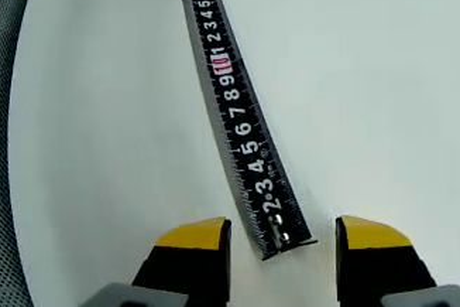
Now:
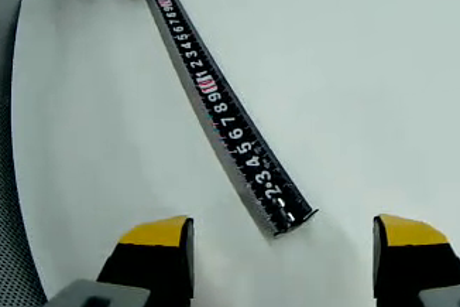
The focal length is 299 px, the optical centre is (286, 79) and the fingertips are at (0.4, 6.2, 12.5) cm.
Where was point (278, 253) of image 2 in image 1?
[268, 274]
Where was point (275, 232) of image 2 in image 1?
[265, 253]
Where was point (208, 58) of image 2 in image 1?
[227, 33]
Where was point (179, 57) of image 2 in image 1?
[196, 26]
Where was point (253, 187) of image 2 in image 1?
[250, 197]
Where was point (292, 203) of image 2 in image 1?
[291, 223]
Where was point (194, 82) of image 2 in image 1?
[206, 59]
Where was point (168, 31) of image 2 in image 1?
out of view
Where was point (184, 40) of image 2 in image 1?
[205, 7]
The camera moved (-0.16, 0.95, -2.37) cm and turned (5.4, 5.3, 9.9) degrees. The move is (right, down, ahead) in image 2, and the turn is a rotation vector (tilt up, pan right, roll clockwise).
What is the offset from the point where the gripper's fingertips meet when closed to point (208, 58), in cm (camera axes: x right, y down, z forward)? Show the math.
In image 1: (227, 33)
Lens distortion: too large to triangulate
Depth by eye ≈ 19.8 cm
Right of the camera = (x - centre x) · depth / focal length = (208 - 286) · 19.8 / 299 = -5.2 cm
Down from the camera = (y - centre y) · depth / focal length = (58 - 79) · 19.8 / 299 = -1.4 cm
From the fingertips = (right, down, depth) - fingertips = (-5.2, -1.4, 19.8) - (0.4, 6.2, 12.5) = (-5.6, -7.6, 7.3) cm
Between the fingers? no
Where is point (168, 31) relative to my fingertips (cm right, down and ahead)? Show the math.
In image 1: out of view, so can't triangulate
Depth by eye ≈ 21.5 cm
Right of the camera ≈ -9.0 cm
Down from the camera ≈ -3.7 cm
From the fingertips = (right, down, depth) - fingertips = (-9.0, -3.7, 21.5) - (0.4, 6.2, 12.5) = (-9.4, -9.9, 9.0) cm
Between the fingers? no
